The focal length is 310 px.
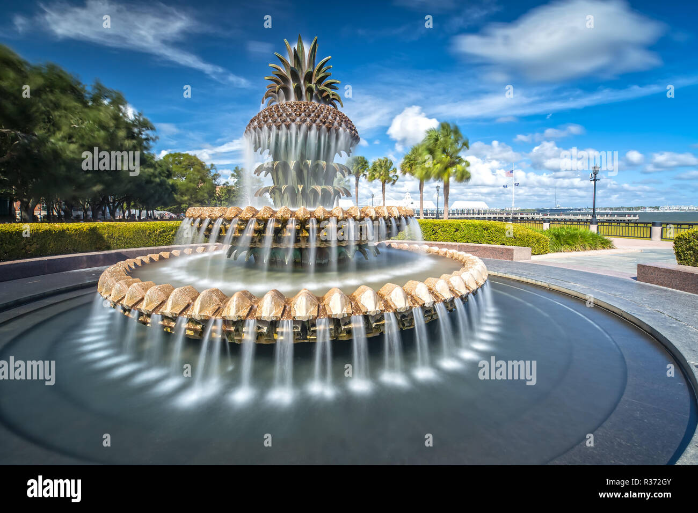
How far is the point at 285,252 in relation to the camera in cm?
664

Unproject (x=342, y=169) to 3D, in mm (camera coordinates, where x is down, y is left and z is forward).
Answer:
(-2203, 171, 7793)

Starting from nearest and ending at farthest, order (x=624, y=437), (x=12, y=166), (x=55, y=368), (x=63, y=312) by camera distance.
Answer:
(x=624, y=437) < (x=55, y=368) < (x=63, y=312) < (x=12, y=166)

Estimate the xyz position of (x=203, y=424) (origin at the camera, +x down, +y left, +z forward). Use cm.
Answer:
(176, 153, 322)

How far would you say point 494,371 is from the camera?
14.3ft

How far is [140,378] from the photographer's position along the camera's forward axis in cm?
413

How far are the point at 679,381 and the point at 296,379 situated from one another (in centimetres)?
496

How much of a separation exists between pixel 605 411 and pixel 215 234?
6.75 meters

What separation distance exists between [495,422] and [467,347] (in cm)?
195

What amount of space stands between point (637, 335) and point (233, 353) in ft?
22.8

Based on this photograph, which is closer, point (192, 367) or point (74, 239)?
point (192, 367)

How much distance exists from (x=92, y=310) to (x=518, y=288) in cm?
1109

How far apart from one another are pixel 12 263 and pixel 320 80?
38.0ft

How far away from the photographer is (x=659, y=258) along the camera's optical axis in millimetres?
14578

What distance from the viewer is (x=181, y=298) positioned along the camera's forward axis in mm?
4297

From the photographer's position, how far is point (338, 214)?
5.61 metres

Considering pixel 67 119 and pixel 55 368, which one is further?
pixel 67 119

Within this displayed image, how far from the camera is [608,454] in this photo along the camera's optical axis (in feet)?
8.93

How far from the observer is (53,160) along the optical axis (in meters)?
20.3

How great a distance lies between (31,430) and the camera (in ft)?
10.2

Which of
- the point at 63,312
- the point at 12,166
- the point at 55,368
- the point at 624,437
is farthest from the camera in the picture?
the point at 12,166

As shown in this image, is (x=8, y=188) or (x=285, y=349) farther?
(x=8, y=188)

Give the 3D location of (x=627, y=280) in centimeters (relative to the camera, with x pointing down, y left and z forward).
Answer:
(74, -860, 945)
